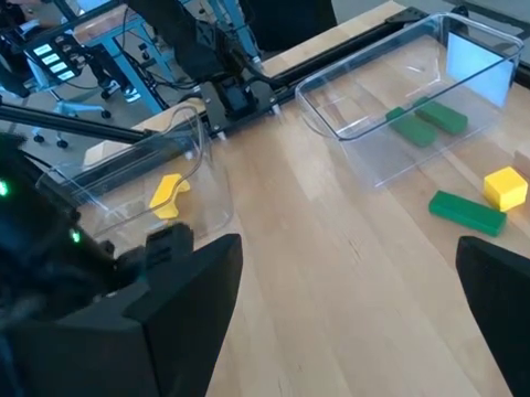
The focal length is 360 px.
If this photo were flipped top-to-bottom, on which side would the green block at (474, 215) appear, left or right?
Right
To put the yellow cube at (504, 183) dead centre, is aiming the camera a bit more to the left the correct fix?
No
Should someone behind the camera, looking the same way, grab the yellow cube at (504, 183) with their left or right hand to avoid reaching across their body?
Right
